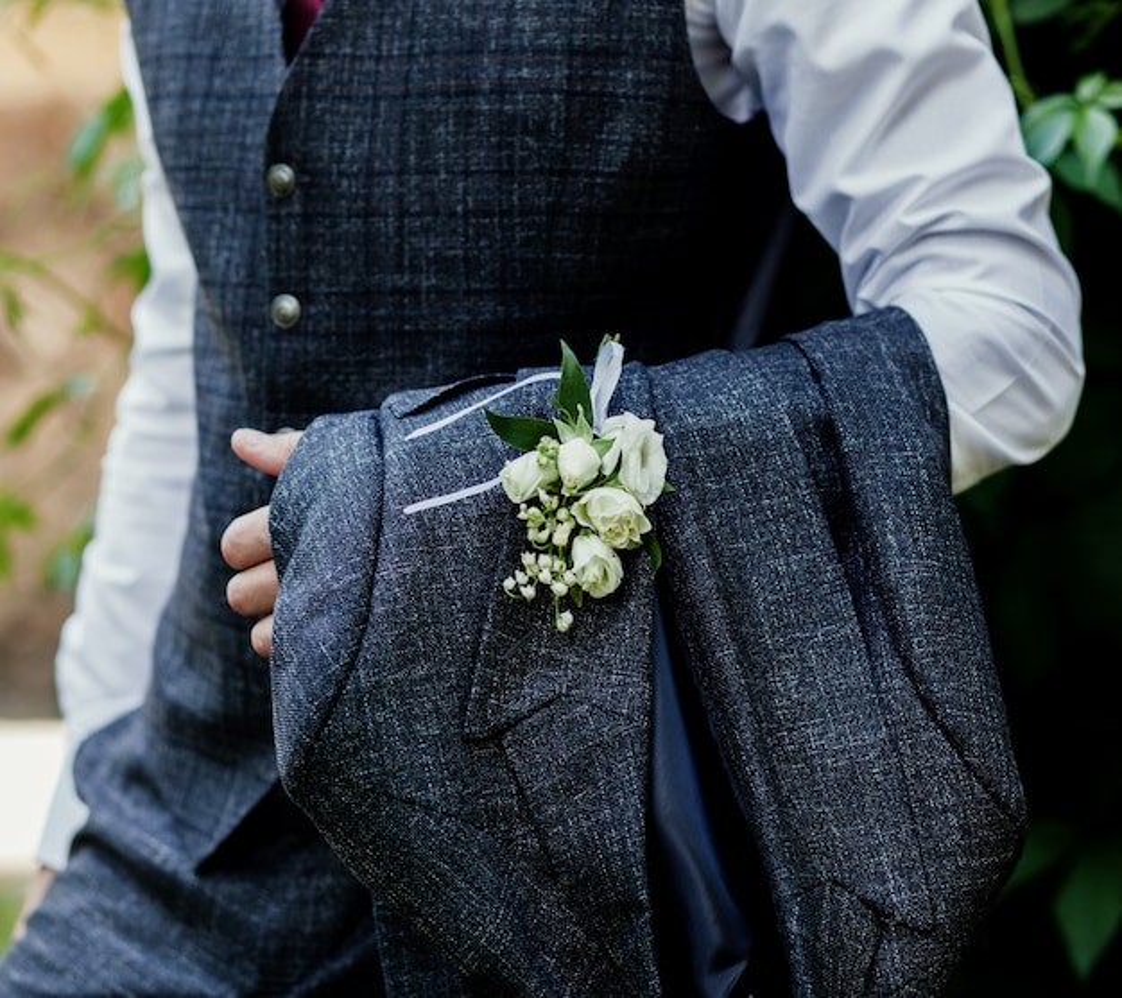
how long the boutonniere at pixel (583, 488) is? A rough figure will do. Reply in plain English.
From one end to the other, the boutonniere at pixel (583, 488) is roughly 12 centimetres.

Wider than 3 centimetres? I mean the boutonniere at pixel (583, 488).
yes

Report the depth value at the boutonniere at pixel (583, 488). A rough figure will do. Reply in plain English.
Judging by eye, the boutonniere at pixel (583, 488) is 93 centimetres from the camera.

